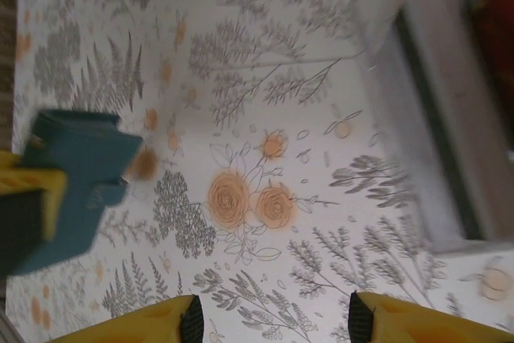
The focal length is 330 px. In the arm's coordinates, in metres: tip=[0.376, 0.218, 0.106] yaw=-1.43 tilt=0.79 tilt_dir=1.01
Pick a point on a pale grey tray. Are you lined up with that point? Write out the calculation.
Pale grey tray: at (422, 124)
Where the gripper would land if it went straight down: (387, 257)
Offset right in the picture ~ 0.029 m
Offset up in the picture ~ 0.056 m
Picture right, in the arm's axes = (cos(yaw), sin(yaw)) = (cos(-1.43), sin(-1.43)) = (0.140, -0.990)
Picture up, in the arm's axes = (-sin(yaw), cos(yaw)) = (0.990, 0.140)
Move = offset right * picture right + offset up * picture up = 0.029 * (0.140, -0.990) + 0.056 * (0.990, 0.140) = (0.060, -0.021) m
Target = tip + move = (0.376, 0.218) + (0.060, -0.021) = (0.436, 0.197) m
Length of the move = sqrt(0.060**2 + (-0.021)**2) = 0.064 m
Lined up (within 0.02 m)? 0.064 >= 0.02, so no
